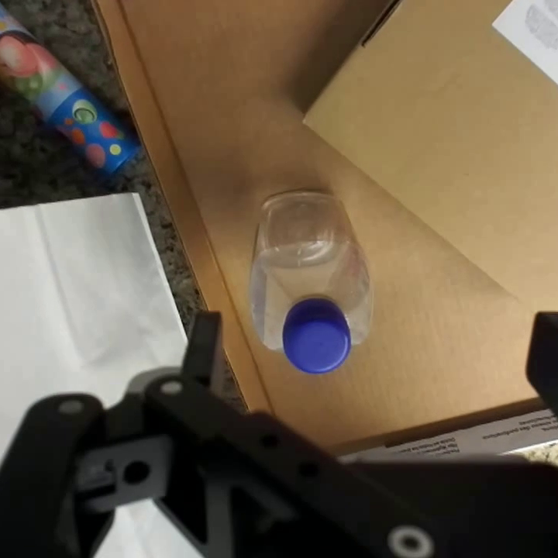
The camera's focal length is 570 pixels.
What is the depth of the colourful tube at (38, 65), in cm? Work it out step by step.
True size ≈ 3.2 cm
Endpoints: (16, 89), (51, 53)
Size in the image = √((51 - 16)² + (89 - 53)²) = 50 px
Depth = focal length × true size / size in the image = 570 × 3.2 / 50 = 36.5 cm
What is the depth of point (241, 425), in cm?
9.6
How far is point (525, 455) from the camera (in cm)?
48.9
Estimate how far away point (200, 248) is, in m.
0.405
